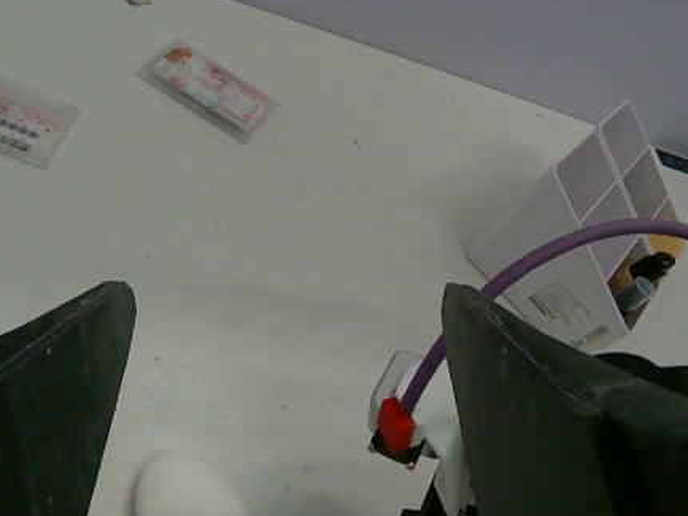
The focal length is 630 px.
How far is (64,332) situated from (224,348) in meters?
0.35

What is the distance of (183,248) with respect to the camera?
478mm

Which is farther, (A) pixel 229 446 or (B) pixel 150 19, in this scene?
(B) pixel 150 19

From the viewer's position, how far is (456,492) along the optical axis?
1.005 ft

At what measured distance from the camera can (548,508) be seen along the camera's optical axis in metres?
0.09

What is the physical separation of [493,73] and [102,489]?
646 millimetres

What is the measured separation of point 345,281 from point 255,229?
0.09 metres

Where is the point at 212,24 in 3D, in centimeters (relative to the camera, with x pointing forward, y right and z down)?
(63.3, -13.8, -24.5)

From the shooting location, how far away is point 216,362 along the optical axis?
441 millimetres

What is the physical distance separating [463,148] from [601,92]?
251mm

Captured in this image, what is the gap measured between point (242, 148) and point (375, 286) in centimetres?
17.3

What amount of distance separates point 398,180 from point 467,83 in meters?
0.23

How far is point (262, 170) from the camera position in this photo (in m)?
0.56

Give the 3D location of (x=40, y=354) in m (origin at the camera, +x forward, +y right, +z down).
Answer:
(0.099, -0.049, 0.016)

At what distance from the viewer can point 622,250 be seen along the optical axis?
56.1 centimetres

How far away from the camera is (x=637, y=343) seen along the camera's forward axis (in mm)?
647

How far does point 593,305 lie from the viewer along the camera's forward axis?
0.54m

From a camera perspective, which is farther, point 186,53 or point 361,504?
point 186,53

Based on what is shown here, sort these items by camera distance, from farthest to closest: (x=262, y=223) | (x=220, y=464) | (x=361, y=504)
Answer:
(x=262, y=223) → (x=361, y=504) → (x=220, y=464)

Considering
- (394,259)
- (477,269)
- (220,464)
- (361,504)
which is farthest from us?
(477,269)

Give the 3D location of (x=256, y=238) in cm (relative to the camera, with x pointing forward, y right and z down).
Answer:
(51.3, -7.3, -1.6)

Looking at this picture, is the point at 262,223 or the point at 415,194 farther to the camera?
the point at 415,194

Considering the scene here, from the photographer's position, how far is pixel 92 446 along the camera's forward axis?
0.406 ft
